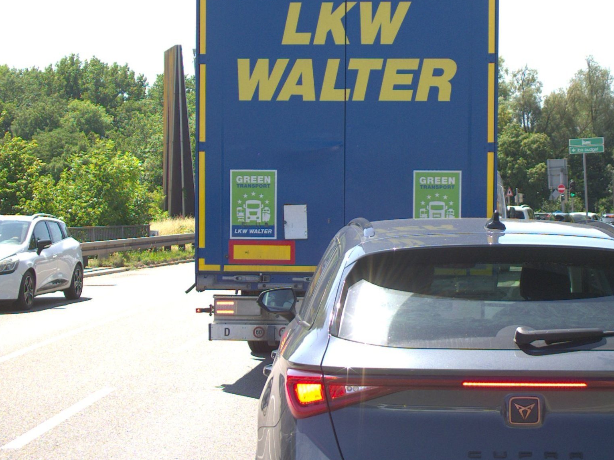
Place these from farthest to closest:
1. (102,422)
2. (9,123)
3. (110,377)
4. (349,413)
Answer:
(9,123) > (110,377) > (102,422) > (349,413)

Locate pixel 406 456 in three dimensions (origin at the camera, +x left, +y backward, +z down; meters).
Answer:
(-0.30, -4.15, 0.68)

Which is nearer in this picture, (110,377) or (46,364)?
(110,377)

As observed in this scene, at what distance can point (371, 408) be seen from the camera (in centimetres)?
428

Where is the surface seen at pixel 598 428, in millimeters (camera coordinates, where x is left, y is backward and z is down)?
(-892, -4203, 603)

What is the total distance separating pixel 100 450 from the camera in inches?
338

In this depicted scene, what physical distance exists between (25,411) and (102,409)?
1.86 feet

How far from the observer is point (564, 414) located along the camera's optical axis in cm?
418

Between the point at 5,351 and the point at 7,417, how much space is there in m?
4.71

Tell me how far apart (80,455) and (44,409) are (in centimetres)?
199

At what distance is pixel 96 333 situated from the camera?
16744mm

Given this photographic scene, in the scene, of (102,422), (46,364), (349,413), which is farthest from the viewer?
(46,364)

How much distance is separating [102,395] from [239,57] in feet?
9.97

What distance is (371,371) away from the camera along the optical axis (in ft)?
14.0

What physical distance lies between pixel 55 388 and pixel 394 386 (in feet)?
25.8

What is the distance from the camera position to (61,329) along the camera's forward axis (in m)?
17.2

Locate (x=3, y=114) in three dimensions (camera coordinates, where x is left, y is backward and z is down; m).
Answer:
(10.62, -48.05, -4.02)

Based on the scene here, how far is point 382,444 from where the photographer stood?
13.8 ft

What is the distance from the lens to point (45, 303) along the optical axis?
827 inches

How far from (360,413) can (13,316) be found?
15.9 m

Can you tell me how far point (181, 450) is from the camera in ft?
28.2

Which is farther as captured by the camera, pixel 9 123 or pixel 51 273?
pixel 9 123

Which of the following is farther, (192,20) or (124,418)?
(192,20)
